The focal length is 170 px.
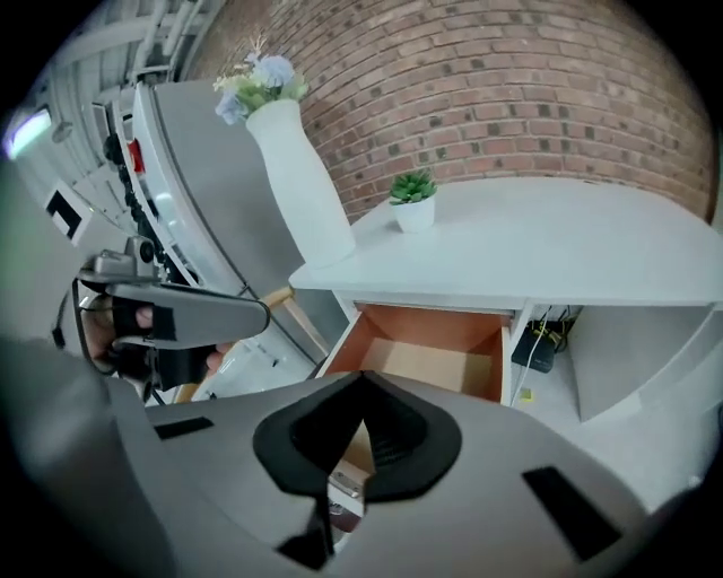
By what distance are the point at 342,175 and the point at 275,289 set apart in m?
0.586

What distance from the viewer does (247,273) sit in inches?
21.02

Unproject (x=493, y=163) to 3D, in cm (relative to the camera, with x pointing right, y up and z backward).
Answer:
(44.7, 43.0, -42.4)

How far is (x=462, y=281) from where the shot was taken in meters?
0.137

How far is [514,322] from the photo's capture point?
0.674ft

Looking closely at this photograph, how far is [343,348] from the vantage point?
13.00 inches

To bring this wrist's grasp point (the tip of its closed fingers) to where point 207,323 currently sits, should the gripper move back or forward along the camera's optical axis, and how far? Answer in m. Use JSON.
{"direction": "back", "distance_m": 0.028}

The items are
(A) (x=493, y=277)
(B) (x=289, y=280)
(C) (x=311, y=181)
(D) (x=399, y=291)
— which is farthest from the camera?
(B) (x=289, y=280)

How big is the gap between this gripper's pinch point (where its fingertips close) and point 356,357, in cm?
28.1

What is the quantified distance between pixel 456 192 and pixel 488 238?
322 mm

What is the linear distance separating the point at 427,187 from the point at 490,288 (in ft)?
0.511

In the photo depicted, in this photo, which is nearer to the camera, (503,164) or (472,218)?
(472,218)

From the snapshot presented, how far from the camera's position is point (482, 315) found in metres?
0.237

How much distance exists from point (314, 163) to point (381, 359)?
395 mm

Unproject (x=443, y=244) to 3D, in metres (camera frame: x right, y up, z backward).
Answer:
(0.099, 0.053, -0.195)

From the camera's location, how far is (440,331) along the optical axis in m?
0.307

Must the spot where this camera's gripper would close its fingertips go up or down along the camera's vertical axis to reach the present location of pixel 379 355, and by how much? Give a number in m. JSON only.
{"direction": "down", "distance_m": 0.108}

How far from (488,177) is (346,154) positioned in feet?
1.884

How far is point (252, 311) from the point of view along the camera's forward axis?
10.6cm

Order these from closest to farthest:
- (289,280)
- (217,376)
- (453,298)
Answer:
1. (453,298)
2. (289,280)
3. (217,376)

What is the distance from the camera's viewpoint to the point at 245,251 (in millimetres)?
523

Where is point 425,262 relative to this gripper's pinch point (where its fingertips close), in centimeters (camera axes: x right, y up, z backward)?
(7.4, 8.0, -7.1)

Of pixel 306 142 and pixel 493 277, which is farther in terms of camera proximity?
pixel 306 142

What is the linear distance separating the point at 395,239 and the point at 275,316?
586 millimetres

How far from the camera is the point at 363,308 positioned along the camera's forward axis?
0.372 m

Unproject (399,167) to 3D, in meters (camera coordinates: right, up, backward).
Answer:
(0.142, 0.473, -0.584)
